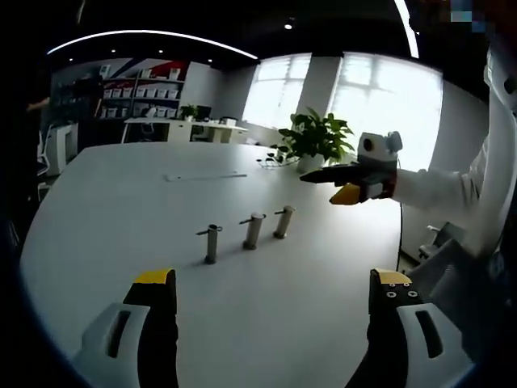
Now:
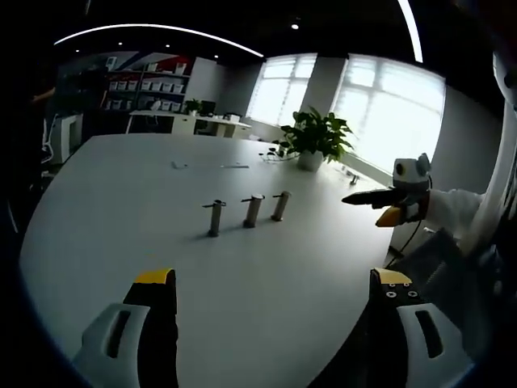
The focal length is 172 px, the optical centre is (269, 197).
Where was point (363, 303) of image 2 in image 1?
hidden
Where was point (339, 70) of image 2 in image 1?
[335, 69]
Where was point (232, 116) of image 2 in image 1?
[228, 120]
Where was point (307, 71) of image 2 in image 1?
[302, 71]
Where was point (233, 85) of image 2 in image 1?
[228, 88]
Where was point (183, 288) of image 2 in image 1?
[182, 326]
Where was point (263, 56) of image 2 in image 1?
[257, 58]
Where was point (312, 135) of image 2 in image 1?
[311, 138]
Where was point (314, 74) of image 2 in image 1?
[309, 74]
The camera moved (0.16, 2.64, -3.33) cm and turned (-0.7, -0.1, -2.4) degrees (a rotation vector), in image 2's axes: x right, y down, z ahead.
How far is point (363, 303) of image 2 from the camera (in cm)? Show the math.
Same point in image 1: hidden, so can't triangulate
Estimated depth ≈ 21.0 cm
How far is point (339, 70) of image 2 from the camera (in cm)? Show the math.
Same point in image 1: (335, 69)
Lens distortion: too large to triangulate
Estimated depth ≈ 215.0 cm
